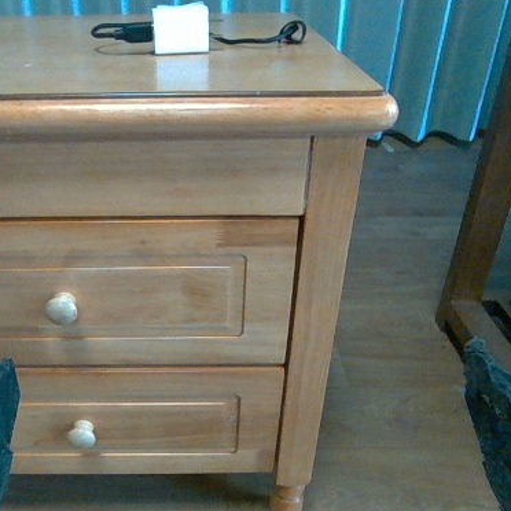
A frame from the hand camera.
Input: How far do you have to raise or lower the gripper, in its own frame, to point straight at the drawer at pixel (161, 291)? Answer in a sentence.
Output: The TCP, moving up or down in the tool frame to center on the drawer at pixel (161, 291), needs to go 17.7cm down.
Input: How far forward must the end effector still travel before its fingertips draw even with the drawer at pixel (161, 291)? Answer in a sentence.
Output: The fingertips would draw even with the drawer at pixel (161, 291) after a forward move of 28.4cm.
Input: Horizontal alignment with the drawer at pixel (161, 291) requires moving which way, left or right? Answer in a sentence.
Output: To grasp the drawer at pixel (161, 291), the jaws have to slide left.
